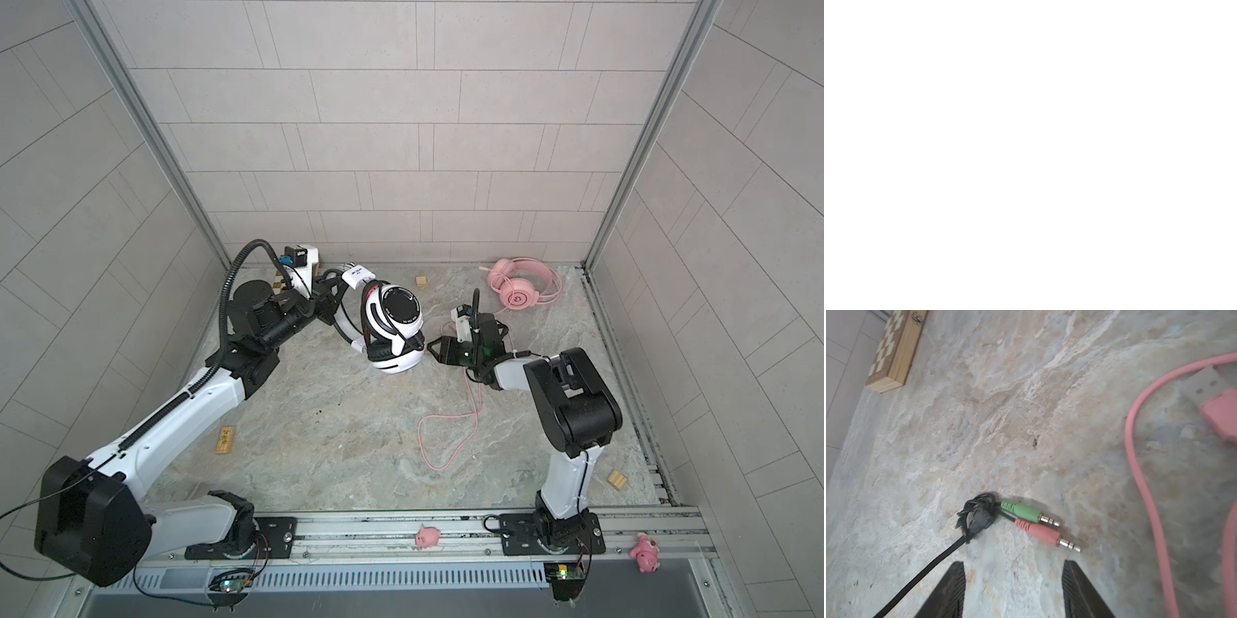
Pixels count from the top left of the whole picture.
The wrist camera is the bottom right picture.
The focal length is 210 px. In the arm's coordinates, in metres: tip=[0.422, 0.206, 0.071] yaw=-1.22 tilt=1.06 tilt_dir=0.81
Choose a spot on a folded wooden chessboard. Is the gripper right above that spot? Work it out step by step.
Folded wooden chessboard: at (902, 328)
Where the gripper would land: (1063, 568)
Gap right in the image ≈ -0.244 m
Gap up in the image ≈ 0.350 m
Image right, in the arm's axes = (cos(yaw), sin(yaw)) = (cos(-1.22), sin(-1.22)) = (0.344, -0.939)
Image up, in the arm's axes = (-sin(yaw), cos(yaw)) = (0.939, 0.344)
Move = gap right × image right + gap up × image up = -0.244 × (0.344, -0.939) + 0.350 × (0.939, 0.344) = (0.245, 0.350) m
New position = tip + move = (0.422, 0.206) + (0.245, 0.350) = (0.667, 0.556) m
Length of the move = √(0.245² + 0.350²) = 0.427 m
Lined up (within 0.02 m)? 0.427 ≥ 0.02, so no
